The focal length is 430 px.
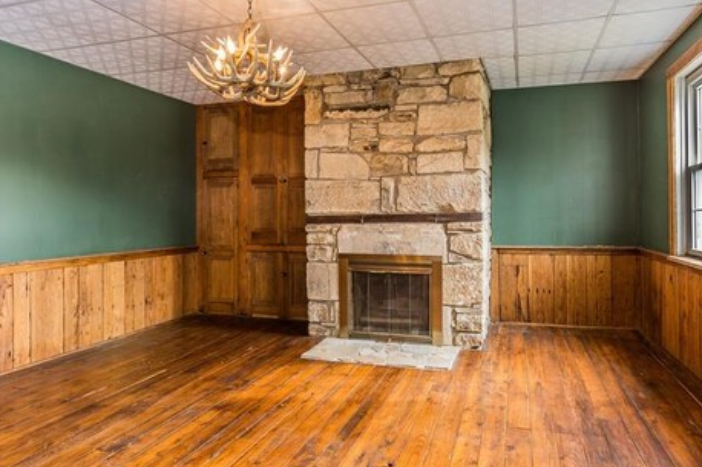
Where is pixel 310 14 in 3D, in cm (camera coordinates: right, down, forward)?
(-26, -151, 294)

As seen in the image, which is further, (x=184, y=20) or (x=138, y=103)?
(x=138, y=103)

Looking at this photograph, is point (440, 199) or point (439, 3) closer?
point (439, 3)

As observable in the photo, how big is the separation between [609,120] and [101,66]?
4965 millimetres

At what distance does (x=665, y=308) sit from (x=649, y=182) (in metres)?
1.23

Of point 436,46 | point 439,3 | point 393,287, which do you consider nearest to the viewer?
point 439,3

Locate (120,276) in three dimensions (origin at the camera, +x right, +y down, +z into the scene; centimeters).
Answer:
(-226, 41, 464)

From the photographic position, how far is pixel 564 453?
210 centimetres

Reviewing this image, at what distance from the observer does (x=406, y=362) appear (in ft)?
11.6

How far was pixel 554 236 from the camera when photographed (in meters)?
4.41

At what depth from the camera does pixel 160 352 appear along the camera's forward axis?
406cm

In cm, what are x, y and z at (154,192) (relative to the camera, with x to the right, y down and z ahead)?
(-213, -47, 504)

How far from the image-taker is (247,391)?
3.12 metres

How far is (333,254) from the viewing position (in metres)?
4.29

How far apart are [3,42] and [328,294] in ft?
10.9

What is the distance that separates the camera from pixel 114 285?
180 inches

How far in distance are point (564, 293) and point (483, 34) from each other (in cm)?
277

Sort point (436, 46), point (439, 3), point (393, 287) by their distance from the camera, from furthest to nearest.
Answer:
point (393, 287), point (436, 46), point (439, 3)

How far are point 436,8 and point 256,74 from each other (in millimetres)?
1273

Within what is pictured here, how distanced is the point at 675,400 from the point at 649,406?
0.74 feet

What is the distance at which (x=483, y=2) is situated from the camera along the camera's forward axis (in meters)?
2.65

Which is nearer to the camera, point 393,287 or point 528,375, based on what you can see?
point 528,375

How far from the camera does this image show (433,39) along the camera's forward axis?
328 centimetres
